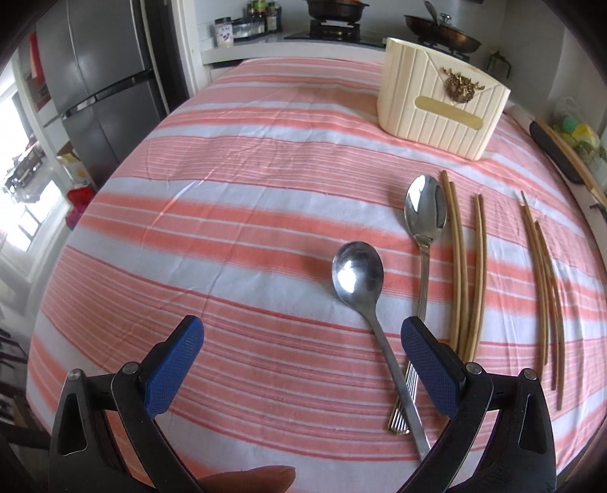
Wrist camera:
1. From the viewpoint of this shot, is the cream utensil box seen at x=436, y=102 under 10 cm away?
no
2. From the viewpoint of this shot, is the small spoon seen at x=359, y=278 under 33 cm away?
yes
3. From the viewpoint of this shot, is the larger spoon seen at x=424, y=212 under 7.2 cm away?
no
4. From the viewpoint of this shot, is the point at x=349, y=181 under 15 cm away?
no
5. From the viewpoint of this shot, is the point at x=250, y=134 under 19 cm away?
no
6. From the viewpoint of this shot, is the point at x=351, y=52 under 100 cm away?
yes
